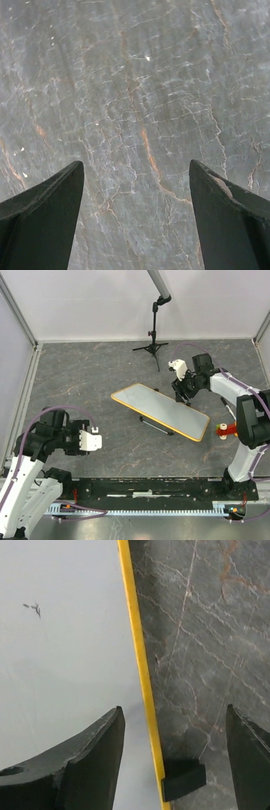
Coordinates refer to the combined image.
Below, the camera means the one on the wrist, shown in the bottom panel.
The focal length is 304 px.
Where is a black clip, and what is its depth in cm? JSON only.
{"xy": [184, 778], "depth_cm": 18.0}
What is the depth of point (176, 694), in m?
0.19
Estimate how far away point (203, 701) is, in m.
0.19
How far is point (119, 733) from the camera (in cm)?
13.2
